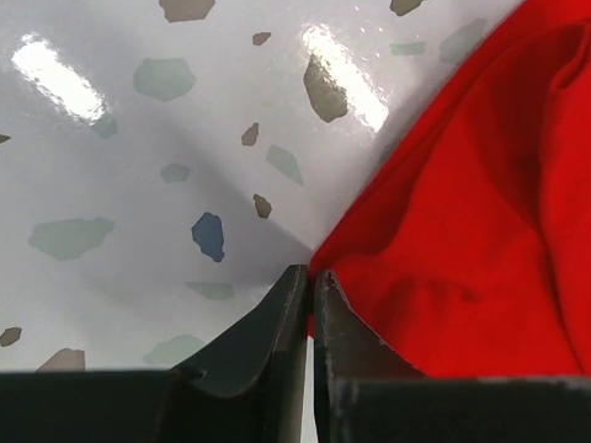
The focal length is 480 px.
1. Determine whether pixel (383, 90) is positioned at a distance of less than 300 millimetres from the camera. Yes or no?
yes
2. Am I right that pixel (546, 201) is closer to the camera than pixel (228, 47), or not? Yes or no?
no
3. Find the depth of pixel (384, 110). [mm]
139 millimetres
4. Tell me the distance from the camera to pixel (70, 212). [mm]
136 millimetres
